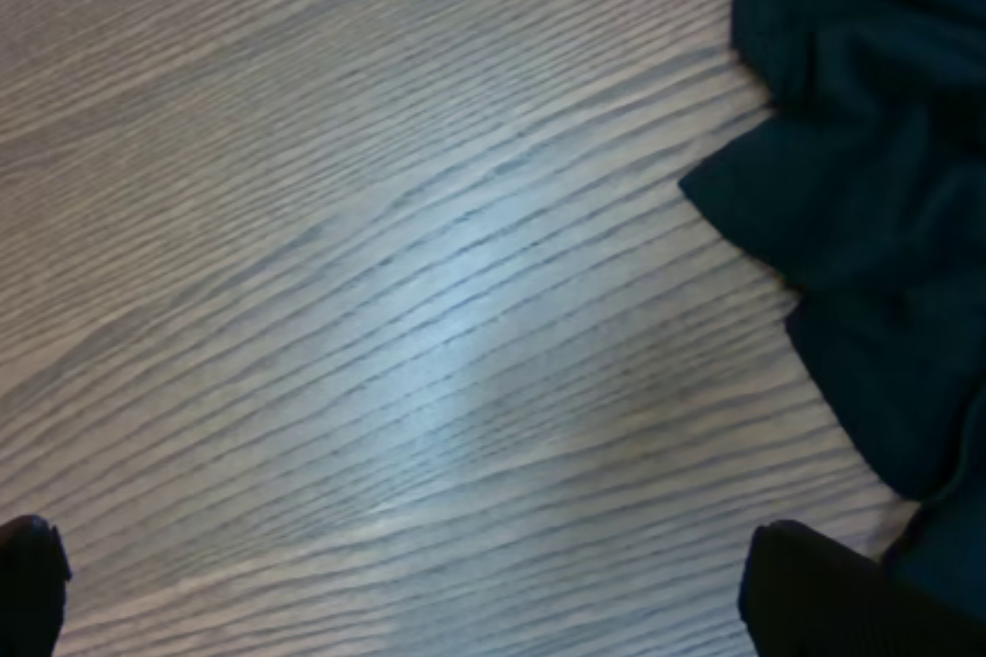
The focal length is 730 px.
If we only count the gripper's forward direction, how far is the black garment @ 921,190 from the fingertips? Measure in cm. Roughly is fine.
16 centimeters
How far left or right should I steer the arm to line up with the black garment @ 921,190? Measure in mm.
173 millimeters right
